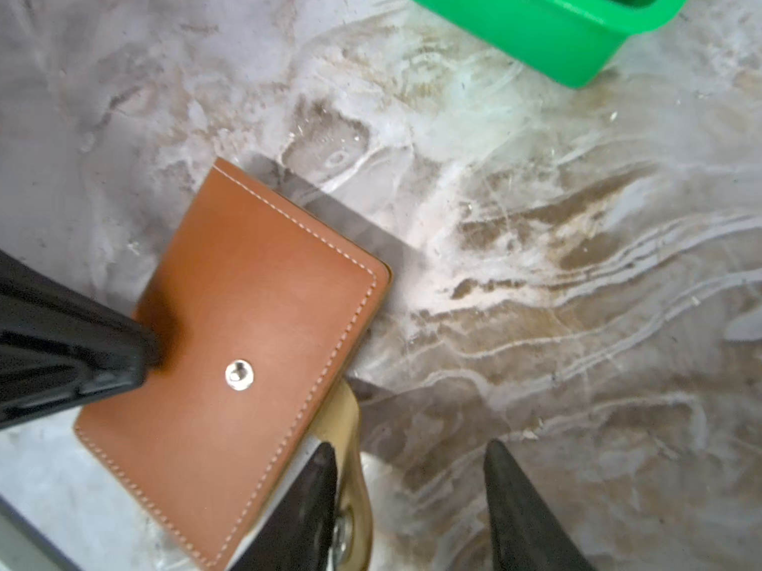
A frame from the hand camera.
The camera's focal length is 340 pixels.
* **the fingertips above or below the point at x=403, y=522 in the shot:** Above.
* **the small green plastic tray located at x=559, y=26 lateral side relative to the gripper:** Right.
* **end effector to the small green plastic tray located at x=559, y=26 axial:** 5 centimeters.
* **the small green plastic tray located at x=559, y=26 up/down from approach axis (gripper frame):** 10 centimeters up.
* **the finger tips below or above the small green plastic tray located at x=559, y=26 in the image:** Below.
